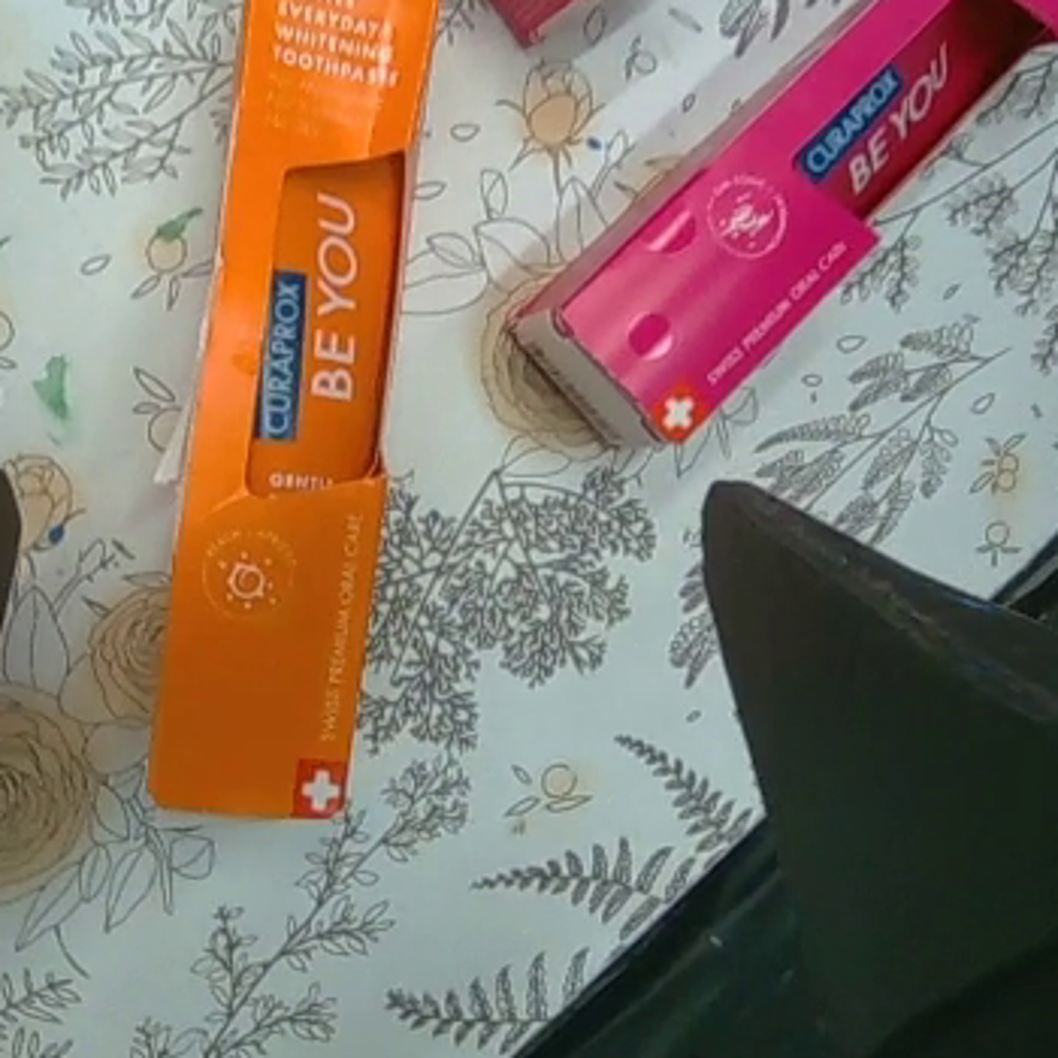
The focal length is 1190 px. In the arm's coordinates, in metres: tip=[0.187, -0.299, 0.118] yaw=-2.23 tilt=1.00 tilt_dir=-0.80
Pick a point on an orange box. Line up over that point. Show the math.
Orange box: at (279, 533)
Going straight down, the gripper lands at: (282, 502)
Error right in the picture: about -0.001 m
Error up in the picture: about -0.006 m
Picture right, in the arm's axes = (cos(yaw), sin(yaw)) = (cos(-2.23), sin(-2.23)) = (-0.612, -0.790)
Picture up, in the arm's axes = (-sin(yaw), cos(yaw)) = (0.790, -0.612)
Move = error right * picture right + error up * picture up = -0.001 * (-0.612, -0.790) + (-0.006) * (0.790, -0.612) = (-0.004, 0.004) m
Goal = tip + move = (0.187, -0.299) + (-0.004, 0.004) = (0.183, -0.295) m
Distance to move = sqrt((-0.004)^2 + 0.004^2) = 0.006 m
Lined up to begin with (within 0.02 m)? 0.006 < 0.02, so yes
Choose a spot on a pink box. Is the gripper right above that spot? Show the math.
Pink box: at (675, 306)
Going straight down, the gripper lands at: (282, 502)
Error right in the picture: about 0.074 m
Error up in the picture: about 0.037 m
Picture right, in the arm's axes = (cos(yaw), sin(yaw)) = (cos(-2.23), sin(-2.23)) = (-0.612, -0.790)
Picture up, in the arm's axes = (-sin(yaw), cos(yaw)) = (0.790, -0.612)
Move = error right * picture right + error up * picture up = 0.074 * (-0.612, -0.790) + 0.037 * (0.790, -0.612) = (-0.016, -0.081) m
Goal = tip + move = (0.187, -0.299) + (-0.016, -0.081) = (0.171, -0.380) m
Distance to move = sqrt((-0.016)^2 + (-0.081)^2) = 0.083 m
Lined up (within 0.02 m)? 0.083 >= 0.02, so no
